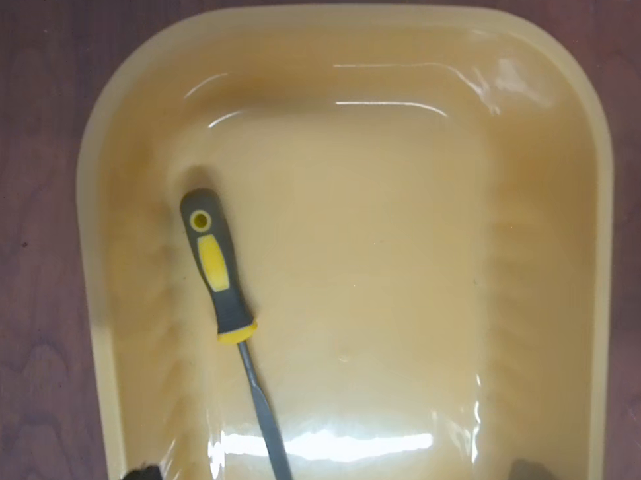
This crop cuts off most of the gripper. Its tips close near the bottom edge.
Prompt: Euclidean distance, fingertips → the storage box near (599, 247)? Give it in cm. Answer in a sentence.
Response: Distance from the claw tips to the storage box near (599, 247) is estimated at 10.9 cm.

